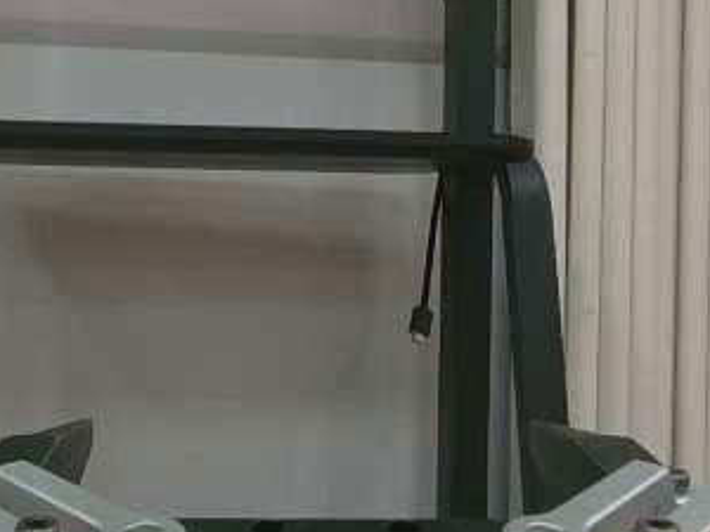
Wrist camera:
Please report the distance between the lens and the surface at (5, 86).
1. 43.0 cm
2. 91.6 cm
2. 91.6 cm

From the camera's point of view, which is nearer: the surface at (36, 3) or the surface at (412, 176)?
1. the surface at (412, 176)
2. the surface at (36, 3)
2. the surface at (36, 3)

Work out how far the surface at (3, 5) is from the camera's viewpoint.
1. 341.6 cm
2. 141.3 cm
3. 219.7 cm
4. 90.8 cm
4. 90.8 cm

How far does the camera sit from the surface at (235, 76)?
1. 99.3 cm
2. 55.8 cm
1. 99.3 cm

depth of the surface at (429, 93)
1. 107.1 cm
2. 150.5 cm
1. 107.1 cm

